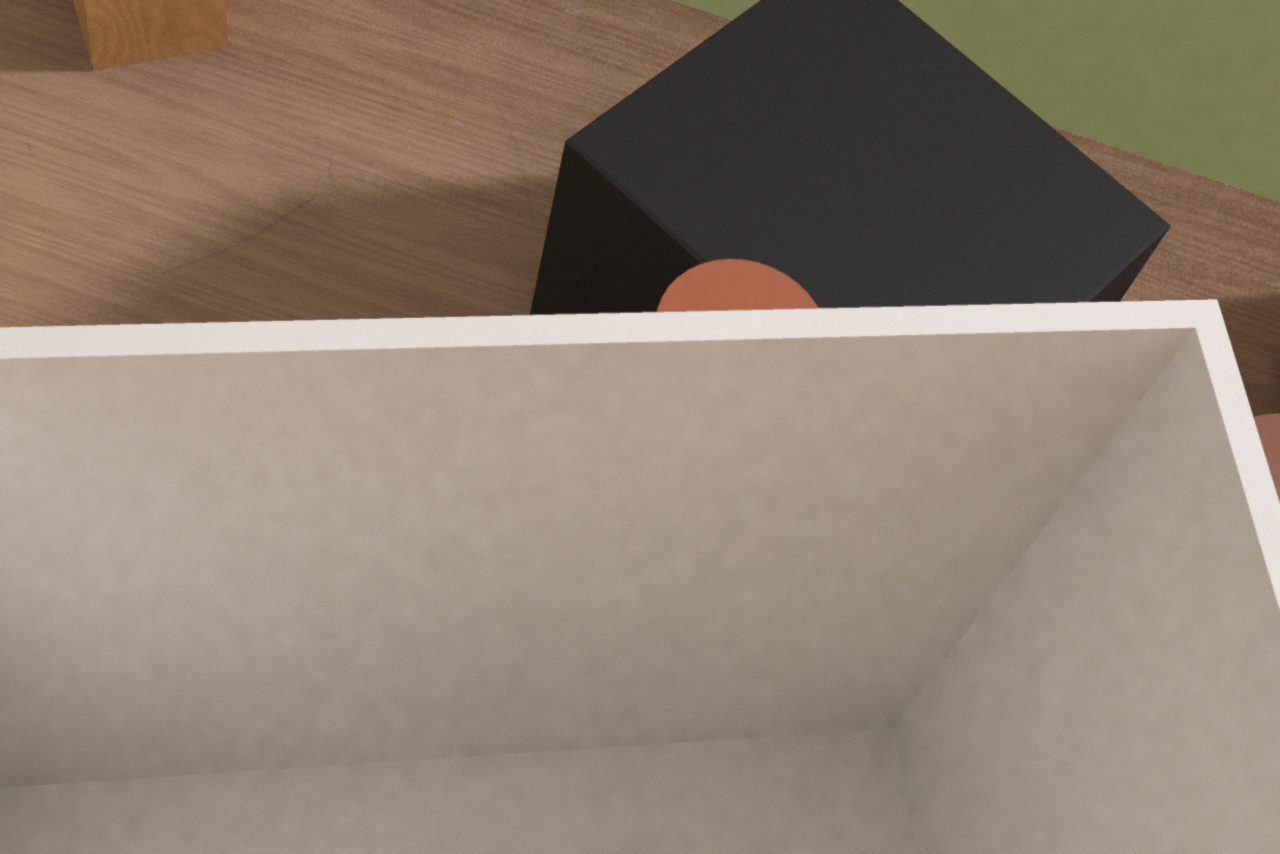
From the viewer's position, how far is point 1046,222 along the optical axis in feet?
1.337

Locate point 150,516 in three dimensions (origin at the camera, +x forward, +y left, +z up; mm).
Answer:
(303, 75, -14)

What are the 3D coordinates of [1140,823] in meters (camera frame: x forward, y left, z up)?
(0.315, -0.079, -0.063)

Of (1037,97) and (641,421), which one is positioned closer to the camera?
(641,421)

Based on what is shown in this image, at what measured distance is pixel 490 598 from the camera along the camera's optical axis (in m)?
0.346

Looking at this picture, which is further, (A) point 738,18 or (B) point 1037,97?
(B) point 1037,97

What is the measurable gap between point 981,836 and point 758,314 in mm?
149

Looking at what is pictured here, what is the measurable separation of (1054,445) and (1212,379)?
3.8cm

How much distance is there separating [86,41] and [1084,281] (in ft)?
0.824

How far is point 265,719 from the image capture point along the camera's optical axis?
1.258 feet

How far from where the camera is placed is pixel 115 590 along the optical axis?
32.4cm

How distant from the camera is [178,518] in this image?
305mm

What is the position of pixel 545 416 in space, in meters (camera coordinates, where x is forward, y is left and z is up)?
(0.290, 0.014, 0.002)

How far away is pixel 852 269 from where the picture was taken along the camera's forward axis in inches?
15.51

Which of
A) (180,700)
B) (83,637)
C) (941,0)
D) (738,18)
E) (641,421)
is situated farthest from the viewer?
(941,0)

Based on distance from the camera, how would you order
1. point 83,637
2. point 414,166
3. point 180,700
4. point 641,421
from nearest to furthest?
1. point 641,421
2. point 83,637
3. point 180,700
4. point 414,166

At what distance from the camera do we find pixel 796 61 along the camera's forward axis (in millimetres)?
418

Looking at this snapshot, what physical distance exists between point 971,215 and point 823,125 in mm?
36

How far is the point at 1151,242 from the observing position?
41.0 centimetres

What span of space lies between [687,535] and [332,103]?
20.9 cm

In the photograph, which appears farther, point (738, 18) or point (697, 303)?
point (738, 18)

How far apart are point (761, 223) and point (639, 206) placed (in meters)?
0.025

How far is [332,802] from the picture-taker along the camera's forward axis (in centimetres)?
40.8
